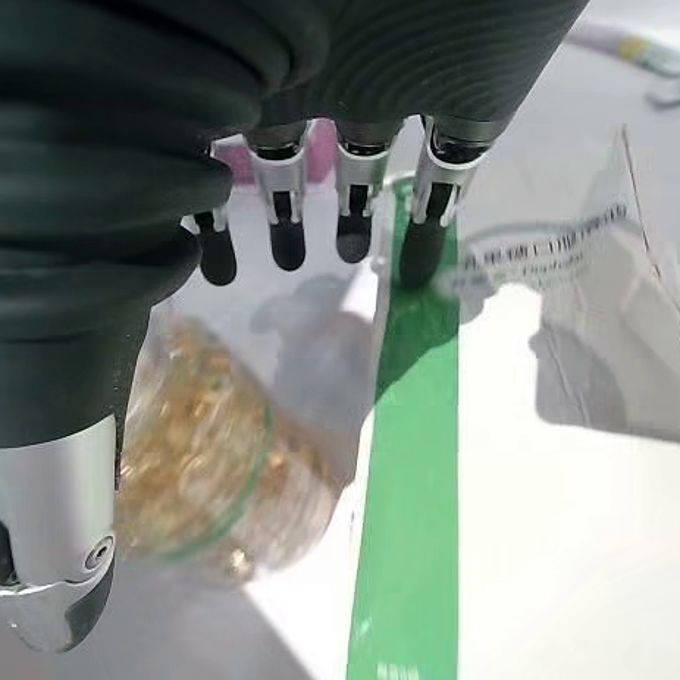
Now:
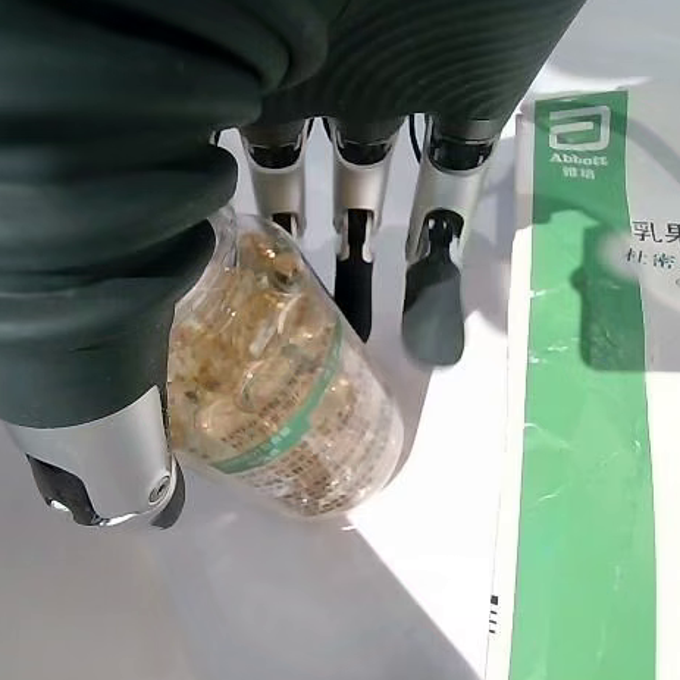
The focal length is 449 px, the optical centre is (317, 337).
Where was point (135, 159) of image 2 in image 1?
on the gripper
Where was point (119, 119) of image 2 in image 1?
on the gripper
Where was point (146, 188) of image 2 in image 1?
on the gripper
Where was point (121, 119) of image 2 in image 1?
on the gripper
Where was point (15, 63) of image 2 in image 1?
on the gripper
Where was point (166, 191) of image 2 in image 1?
on the gripper
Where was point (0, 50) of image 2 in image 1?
on the gripper
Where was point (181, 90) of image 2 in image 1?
on the gripper
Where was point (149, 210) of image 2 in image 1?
on the gripper
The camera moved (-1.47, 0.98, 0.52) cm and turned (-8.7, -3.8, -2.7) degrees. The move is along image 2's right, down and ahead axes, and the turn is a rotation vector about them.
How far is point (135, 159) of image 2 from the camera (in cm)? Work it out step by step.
Same point in image 1: it moves with the camera, so can't triangulate
Depth: about 4.9 cm
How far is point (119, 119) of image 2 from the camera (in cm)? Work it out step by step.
Same point in image 1: it moves with the camera, so can't triangulate
Depth: about 4.4 cm
